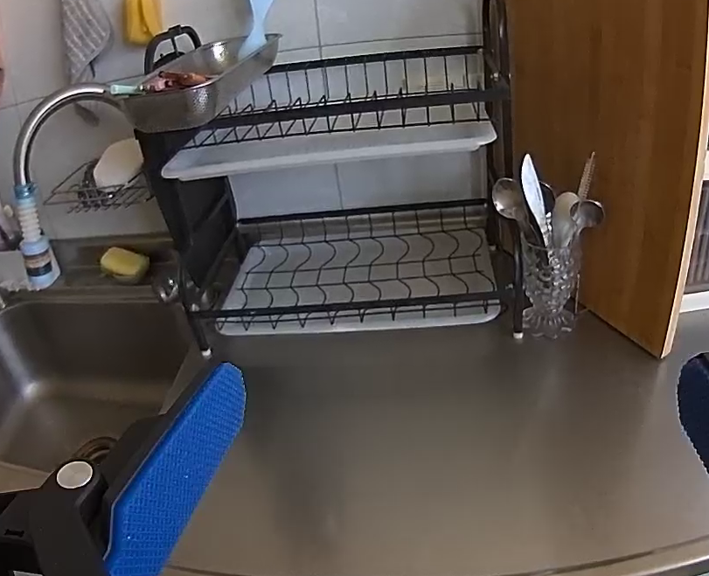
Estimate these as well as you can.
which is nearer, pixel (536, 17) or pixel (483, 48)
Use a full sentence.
In this photo, of pixel (536, 17) and pixel (483, 48), the one closer to the camera is pixel (536, 17).
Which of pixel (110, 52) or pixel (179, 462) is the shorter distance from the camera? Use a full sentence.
Pixel (110, 52) and pixel (179, 462) differ in depth, and the closer of them is pixel (179, 462).
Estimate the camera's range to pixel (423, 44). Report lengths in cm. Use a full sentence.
The image puts pixel (423, 44) at a depth of 68.6 cm.
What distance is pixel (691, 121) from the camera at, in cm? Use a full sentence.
Looking through the camera, pixel (691, 121) is about 39.7 cm away.
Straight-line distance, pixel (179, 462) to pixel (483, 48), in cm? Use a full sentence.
Measured point to point, pixel (179, 462) and pixel (483, 48) are 67.9 cm apart.
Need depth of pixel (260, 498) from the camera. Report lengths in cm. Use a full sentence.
Looking through the camera, pixel (260, 498) is about 49.5 cm away.
